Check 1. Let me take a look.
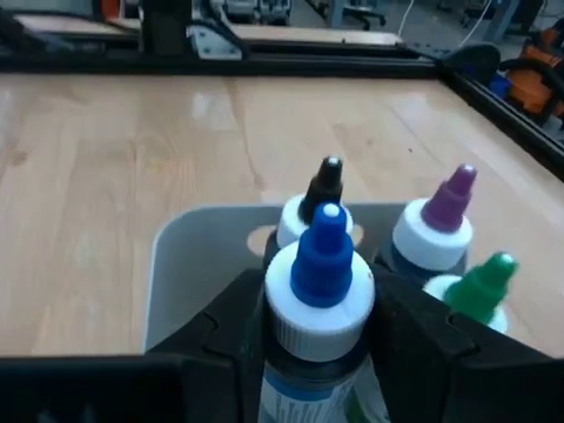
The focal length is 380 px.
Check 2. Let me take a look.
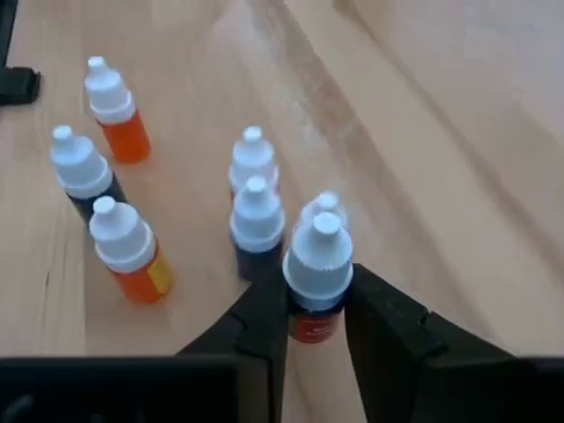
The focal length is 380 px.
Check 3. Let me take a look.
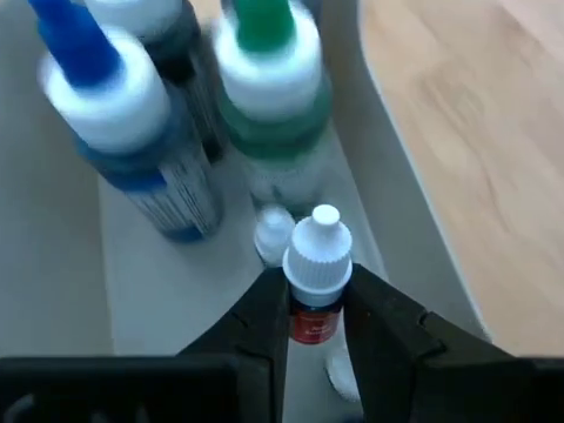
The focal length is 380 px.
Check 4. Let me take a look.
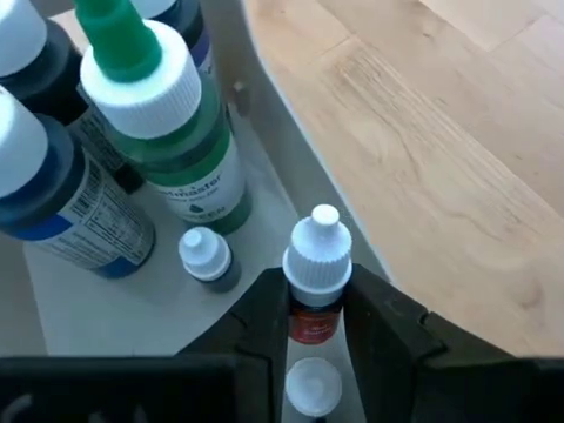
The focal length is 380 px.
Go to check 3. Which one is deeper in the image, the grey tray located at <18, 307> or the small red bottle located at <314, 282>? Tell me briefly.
Looks like the grey tray.

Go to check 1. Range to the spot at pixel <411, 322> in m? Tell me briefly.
Roughly 0.072 m.

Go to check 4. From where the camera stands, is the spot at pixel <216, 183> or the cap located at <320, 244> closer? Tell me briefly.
Going with the cap located at <320, 244>.

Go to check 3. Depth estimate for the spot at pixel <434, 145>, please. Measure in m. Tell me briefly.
About 0.193 m.

